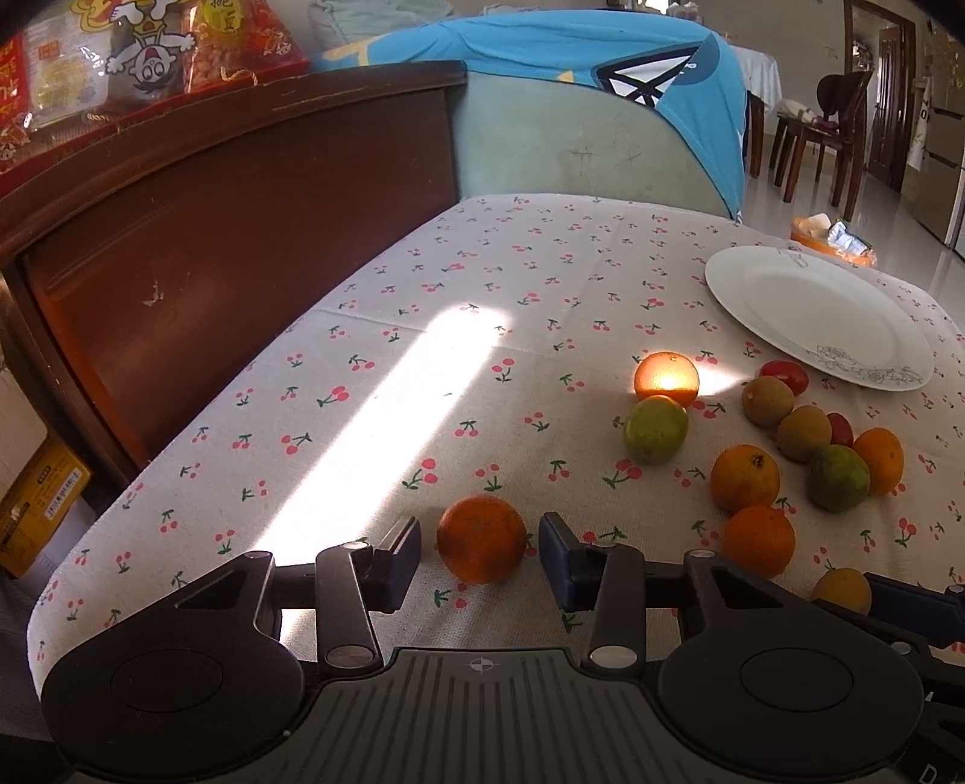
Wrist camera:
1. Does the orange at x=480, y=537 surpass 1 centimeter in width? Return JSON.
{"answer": true}
